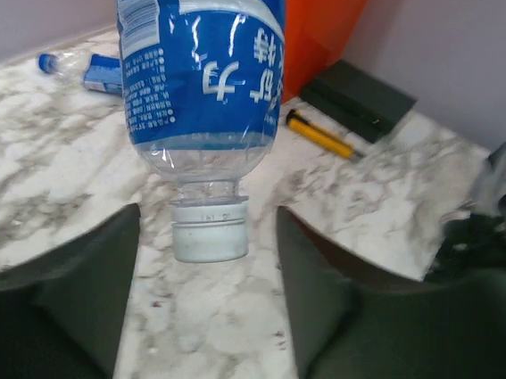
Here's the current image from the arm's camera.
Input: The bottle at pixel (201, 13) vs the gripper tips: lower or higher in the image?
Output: higher
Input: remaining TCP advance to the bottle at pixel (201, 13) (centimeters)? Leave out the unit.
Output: 2.6
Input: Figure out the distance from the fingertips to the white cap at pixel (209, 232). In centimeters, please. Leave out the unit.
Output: 2.6
